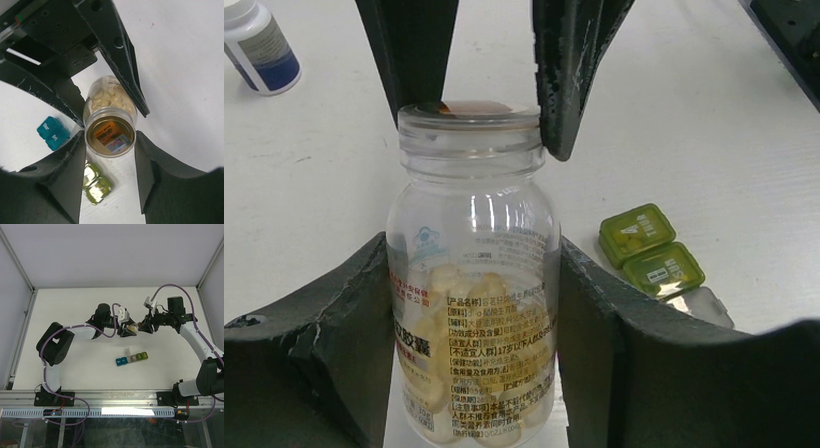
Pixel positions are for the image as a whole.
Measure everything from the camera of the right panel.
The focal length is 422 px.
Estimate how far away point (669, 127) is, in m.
0.332
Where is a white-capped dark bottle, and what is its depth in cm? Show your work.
Position in the image: (250, 37)
Endpoints: (227, 54), (274, 19)
Span in pixels = √((274 − 227)² + (54 − 19)²) = 59 px
Actual span ≈ 4.9 cm
Depth = focal length × actual span / span in pixels = 422 × 4.9 / 59 = 35.0 cm
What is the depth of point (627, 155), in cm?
32.1
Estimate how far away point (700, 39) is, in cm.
38.4
